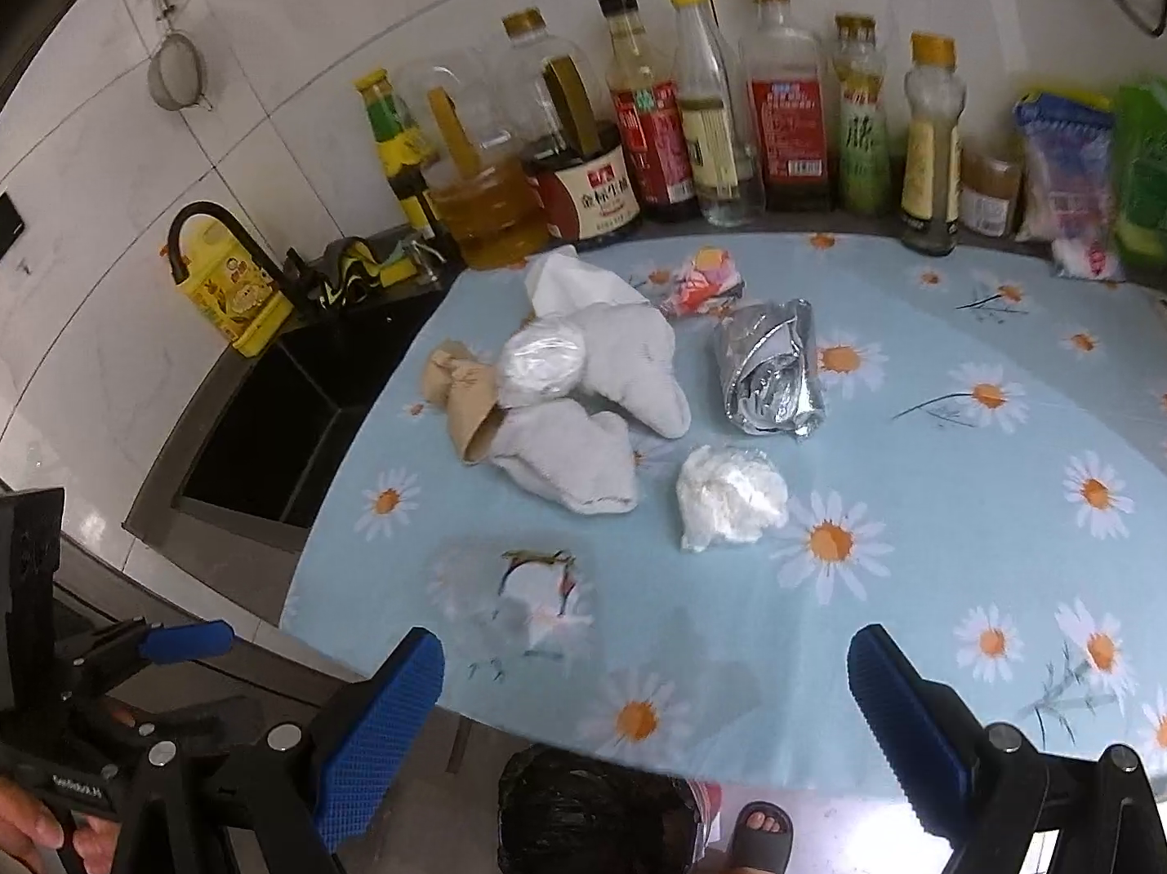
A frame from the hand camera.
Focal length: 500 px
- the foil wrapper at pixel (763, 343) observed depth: 25.9 cm
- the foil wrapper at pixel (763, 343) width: 5.5 cm
